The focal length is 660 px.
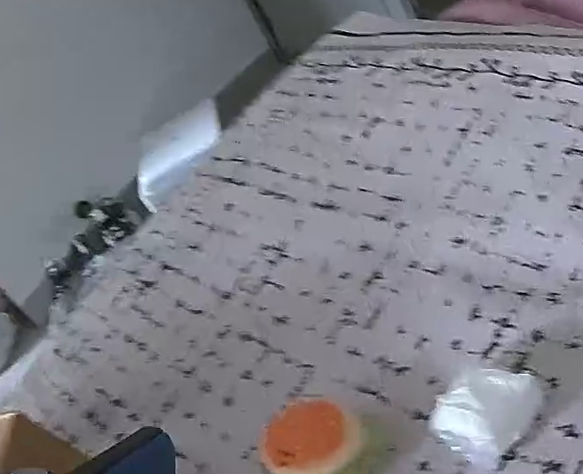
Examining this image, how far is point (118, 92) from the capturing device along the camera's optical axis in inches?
57.61

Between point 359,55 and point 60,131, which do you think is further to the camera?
point 60,131

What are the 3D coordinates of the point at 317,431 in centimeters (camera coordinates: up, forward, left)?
(-9.4, 31.2, -1.1)

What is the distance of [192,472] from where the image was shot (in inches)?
14.50

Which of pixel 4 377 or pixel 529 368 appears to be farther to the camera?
pixel 4 377

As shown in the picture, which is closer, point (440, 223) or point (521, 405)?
point (521, 405)

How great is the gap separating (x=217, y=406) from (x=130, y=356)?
99 millimetres

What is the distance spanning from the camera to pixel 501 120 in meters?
0.425

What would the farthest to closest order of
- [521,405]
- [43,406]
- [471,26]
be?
[471,26], [43,406], [521,405]

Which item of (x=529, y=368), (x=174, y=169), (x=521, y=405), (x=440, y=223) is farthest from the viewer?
(x=174, y=169)

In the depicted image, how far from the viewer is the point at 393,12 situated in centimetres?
131.6

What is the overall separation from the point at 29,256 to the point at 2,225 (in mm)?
102

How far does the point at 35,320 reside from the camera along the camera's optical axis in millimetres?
1427

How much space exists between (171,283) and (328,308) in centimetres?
14.6

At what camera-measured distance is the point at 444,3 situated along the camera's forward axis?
66.2 cm

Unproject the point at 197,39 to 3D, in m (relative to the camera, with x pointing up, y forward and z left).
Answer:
(0.478, 1.558, 0.236)

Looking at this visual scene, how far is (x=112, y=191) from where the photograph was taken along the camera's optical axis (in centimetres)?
150.6

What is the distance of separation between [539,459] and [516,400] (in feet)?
0.099

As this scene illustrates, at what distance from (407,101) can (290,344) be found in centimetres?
20.8

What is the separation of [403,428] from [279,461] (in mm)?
65

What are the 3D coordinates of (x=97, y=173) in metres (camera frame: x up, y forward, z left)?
(0.147, 1.476, 0.448)

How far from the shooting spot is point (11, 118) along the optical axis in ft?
4.299

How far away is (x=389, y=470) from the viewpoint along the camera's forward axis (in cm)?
30.7
